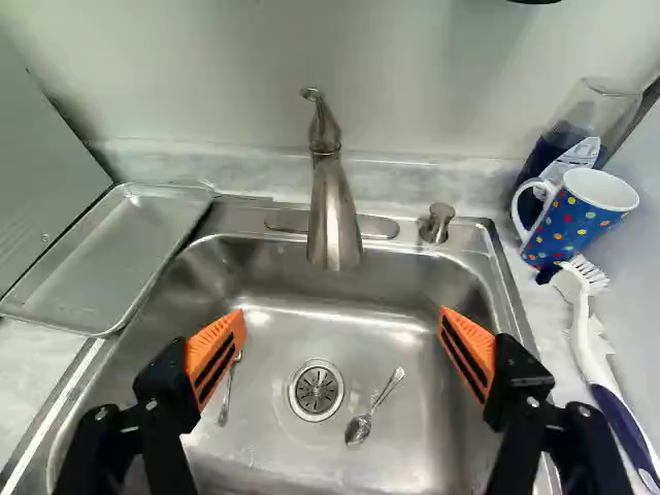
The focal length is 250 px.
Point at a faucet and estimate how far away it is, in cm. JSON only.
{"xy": [333, 231], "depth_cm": 20.9}
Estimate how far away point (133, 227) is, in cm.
48.7
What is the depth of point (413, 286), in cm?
49.1
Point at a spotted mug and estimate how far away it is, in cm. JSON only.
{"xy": [592, 200], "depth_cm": 30.0}
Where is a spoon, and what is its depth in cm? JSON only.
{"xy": [358, 428], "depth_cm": 45.9}
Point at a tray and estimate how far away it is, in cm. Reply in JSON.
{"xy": [86, 288], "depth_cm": 39.9}
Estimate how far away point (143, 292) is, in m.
0.37
